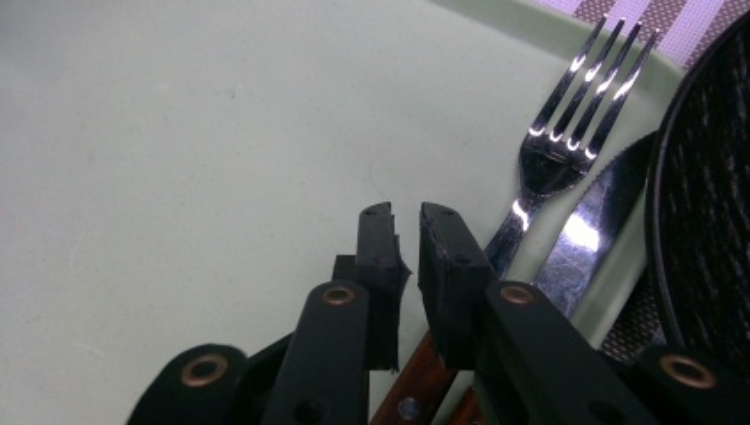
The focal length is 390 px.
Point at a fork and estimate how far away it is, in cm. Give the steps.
Location: (556, 160)
Opposite edges: (530, 129), (593, 162)
Apparent size = sqrt((593 - 530)^2 + (162 - 129)^2) = 71 px
Physical size ≈ 2.4 cm
Distance = focal length * physical size / apparent size = 390 * 2.4 / 71 = 13.2 cm
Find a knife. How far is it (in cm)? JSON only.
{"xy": [596, 218], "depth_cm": 12.3}
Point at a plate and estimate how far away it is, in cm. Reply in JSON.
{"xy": [214, 123], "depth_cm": 16.9}
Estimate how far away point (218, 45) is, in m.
0.18
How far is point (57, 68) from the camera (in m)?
0.20
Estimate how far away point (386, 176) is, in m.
0.15
